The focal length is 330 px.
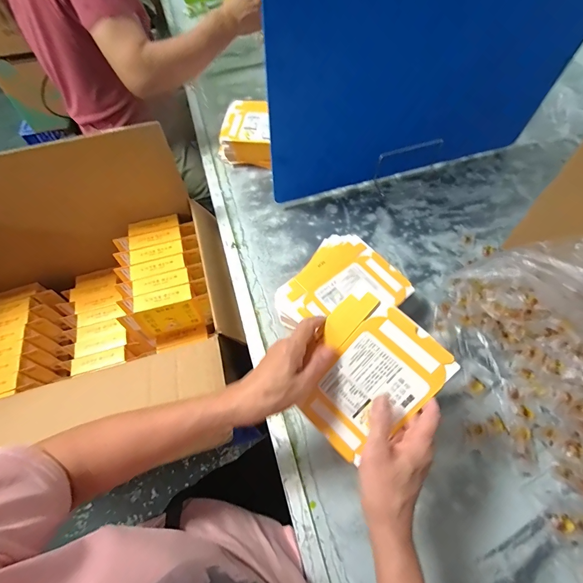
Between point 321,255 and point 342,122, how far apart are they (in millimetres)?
255

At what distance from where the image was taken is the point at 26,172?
592mm

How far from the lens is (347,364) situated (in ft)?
1.254

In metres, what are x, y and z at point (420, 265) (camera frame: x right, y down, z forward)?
(0.244, -0.050, 0.624)

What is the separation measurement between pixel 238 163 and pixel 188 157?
0.809 feet

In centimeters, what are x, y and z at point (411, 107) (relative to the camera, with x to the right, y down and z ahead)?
(22.7, -34.8, 62.2)

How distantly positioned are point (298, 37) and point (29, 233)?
0.687 m

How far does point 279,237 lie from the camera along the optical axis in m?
0.679

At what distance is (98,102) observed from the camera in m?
0.811

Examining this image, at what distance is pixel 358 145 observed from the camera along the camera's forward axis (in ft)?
2.133

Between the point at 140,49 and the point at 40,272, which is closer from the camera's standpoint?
the point at 140,49

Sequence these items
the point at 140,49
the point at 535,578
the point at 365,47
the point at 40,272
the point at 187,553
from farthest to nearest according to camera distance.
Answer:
the point at 40,272 > the point at 140,49 > the point at 365,47 > the point at 535,578 > the point at 187,553

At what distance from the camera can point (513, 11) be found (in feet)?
1.737

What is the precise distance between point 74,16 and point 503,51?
0.788 metres

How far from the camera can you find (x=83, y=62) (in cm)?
71.3

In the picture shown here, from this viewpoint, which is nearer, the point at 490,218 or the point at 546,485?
the point at 546,485

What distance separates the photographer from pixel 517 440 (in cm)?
45.1

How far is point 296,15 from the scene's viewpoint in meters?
0.428

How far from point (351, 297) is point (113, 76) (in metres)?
0.785

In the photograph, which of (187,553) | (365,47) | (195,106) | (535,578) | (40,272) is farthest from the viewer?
(195,106)

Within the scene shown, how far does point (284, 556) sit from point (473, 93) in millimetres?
805

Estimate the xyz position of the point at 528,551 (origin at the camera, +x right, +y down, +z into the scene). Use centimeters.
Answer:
(28.8, 31.4, 39.9)

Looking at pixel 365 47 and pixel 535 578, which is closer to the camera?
pixel 535 578
